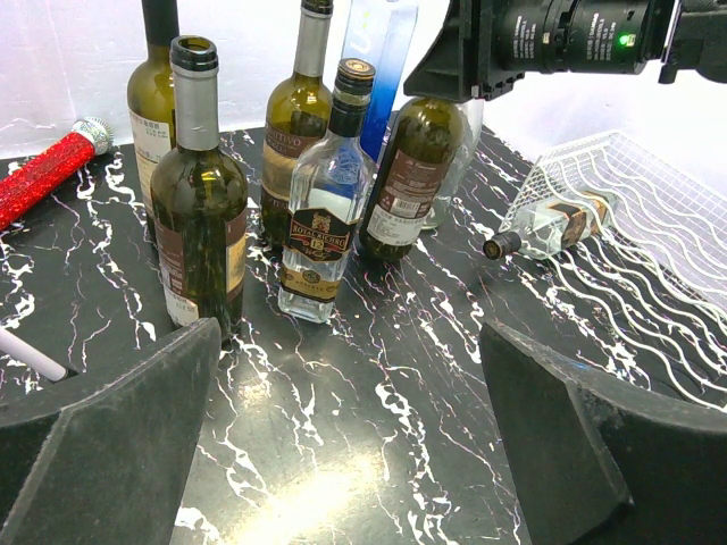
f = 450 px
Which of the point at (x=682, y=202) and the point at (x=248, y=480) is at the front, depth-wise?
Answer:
The point at (x=248, y=480), it seems.
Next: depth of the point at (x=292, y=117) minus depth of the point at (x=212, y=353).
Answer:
The point at (x=292, y=117) sits 29.7 cm further back.
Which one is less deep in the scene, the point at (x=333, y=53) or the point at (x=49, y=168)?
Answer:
The point at (x=49, y=168) sits closer.
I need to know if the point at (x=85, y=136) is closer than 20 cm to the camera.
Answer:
no
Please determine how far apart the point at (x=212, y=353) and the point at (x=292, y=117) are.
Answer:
The distance is about 35.0 cm.
